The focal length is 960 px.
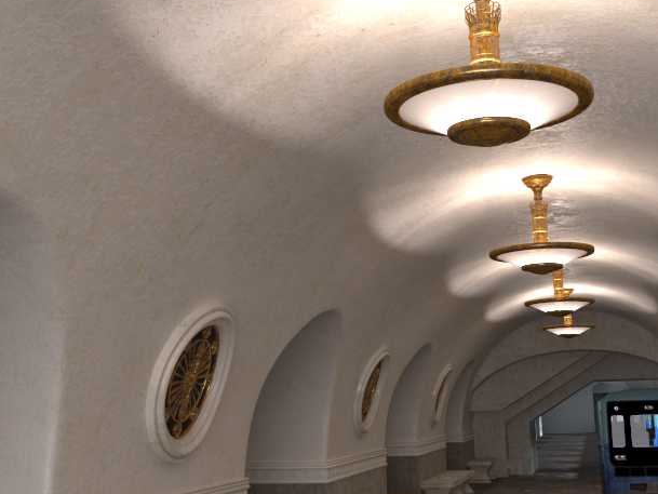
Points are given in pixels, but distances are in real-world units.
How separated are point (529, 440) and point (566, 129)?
61.8ft

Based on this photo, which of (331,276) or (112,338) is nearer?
(112,338)

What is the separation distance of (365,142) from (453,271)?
620 centimetres

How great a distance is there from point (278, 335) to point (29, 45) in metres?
5.23

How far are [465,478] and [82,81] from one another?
606 inches

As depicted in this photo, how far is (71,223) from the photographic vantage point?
5095 millimetres

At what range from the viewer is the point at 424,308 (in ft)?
44.9

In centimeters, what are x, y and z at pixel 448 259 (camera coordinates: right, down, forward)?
(153, 16, 1215)

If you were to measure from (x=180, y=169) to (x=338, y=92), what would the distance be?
1125 mm

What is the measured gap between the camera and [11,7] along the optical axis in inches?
148

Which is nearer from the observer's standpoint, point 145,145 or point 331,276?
point 145,145

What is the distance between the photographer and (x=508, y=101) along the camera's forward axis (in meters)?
4.32

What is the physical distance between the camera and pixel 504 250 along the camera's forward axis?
8.94 metres

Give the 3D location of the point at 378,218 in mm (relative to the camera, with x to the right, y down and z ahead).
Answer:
(466, -263, 8937)

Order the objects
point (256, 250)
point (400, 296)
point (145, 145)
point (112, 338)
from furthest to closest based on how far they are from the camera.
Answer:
point (400, 296) → point (256, 250) → point (112, 338) → point (145, 145)

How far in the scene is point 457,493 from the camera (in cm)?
1803

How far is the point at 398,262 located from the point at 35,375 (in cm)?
568

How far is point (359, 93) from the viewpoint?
6.16 metres

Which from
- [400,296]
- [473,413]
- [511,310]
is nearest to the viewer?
[400,296]

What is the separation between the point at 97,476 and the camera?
20.3 feet

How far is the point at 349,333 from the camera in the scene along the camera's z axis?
36.3 ft

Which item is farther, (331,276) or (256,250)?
(331,276)

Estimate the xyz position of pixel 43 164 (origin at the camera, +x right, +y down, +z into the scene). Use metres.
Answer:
(-1.36, -0.39, 4.62)
